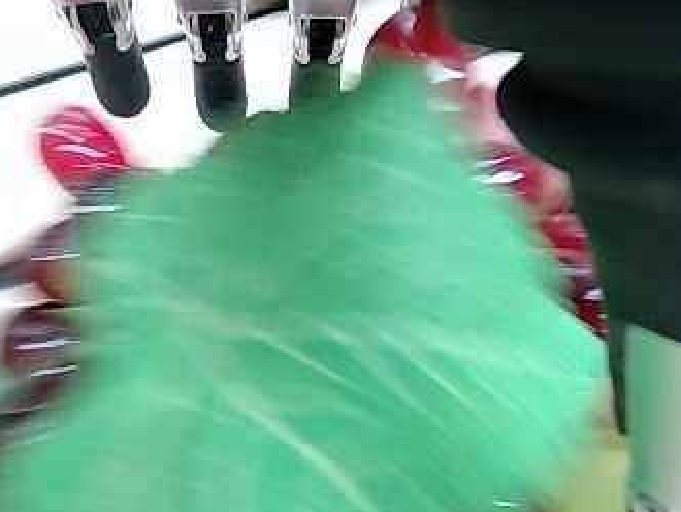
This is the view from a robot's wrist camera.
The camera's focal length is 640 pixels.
distance from point 399,496 to point 653,29? I need it in centimetres.
7.6 centimeters.
which is nearer, point 133,457 or point 615,314
Point 615,314.
what depth is point 399,496 at
I need it in centimetres.
10.2 centimeters.
Can you measure point 273,411 to point 615,314? I need it in centimetres.
5.2 centimeters.
Is point 345,263 farther from the camera than point 653,29? Return a boolean.
True
